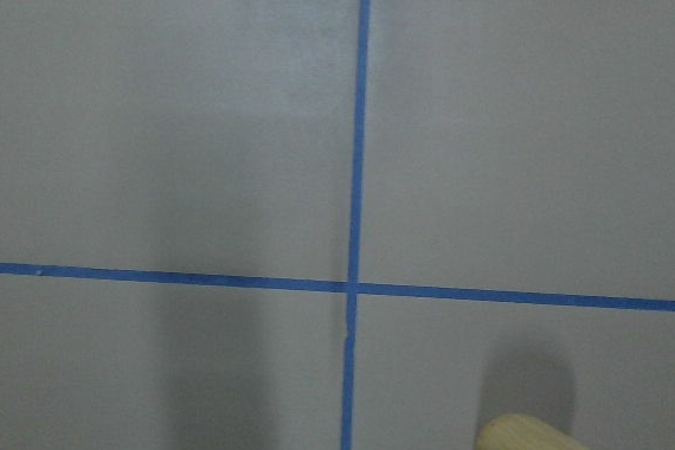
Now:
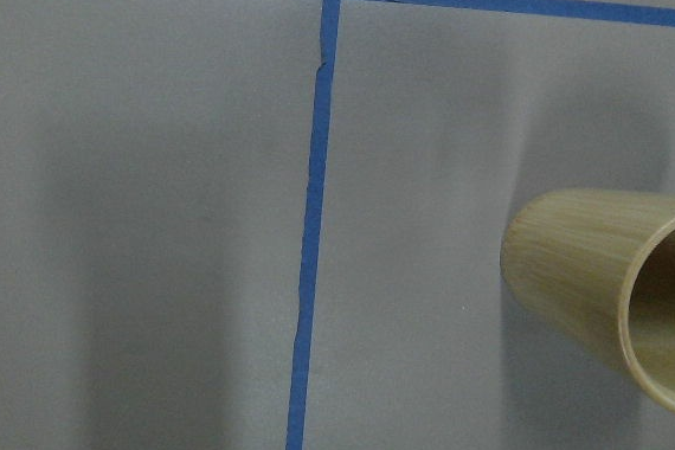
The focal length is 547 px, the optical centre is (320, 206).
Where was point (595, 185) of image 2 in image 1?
[531, 411]
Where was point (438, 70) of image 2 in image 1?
[422, 337]
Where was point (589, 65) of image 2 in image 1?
[518, 331]
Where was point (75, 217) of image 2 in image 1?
[186, 443]
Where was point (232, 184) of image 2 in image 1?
[291, 417]
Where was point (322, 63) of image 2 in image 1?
[348, 335]
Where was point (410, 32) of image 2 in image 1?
[403, 314]
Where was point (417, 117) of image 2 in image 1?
[411, 369]
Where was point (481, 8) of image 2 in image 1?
[447, 298]
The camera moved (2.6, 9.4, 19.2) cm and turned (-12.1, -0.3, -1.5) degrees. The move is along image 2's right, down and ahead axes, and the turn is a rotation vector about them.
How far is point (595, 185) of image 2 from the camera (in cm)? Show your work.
In image 1: (531, 411)
Lens distortion: small
With the camera's turn undone = (531, 411) rotated by (12.1, 0.3, 1.5) degrees = (519, 293)
Shift in y = 293 - 185 = 108 px
Pixels from centre = 293 - 206 = 87 px
Depth = (focal length * move down - pixels from centre * move ahead) / shift = (547 * 9.4 - 87 * 19.2) / 108 = (5141.8 - 1670.4) / 108 = 3471.4 / 108 = 32.1 cm
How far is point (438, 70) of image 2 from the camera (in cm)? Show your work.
In image 1: (422, 337)
Lens distortion: small
With the camera's turn undone = (422, 337) rotated by (12.1, 0.3, 1.5) degrees = (420, 222)
Shift in y = 222 - 70 = 152 px
Pixels from centre = 222 - 206 = 16 px
Depth = (focal length * move down - pixels from centre * move ahead) / shift = (547 * 9.4 - 16 * 19.2) / 152 = (5141.8 - 307.2) / 152 = 4834.6 / 152 = 31.8 cm
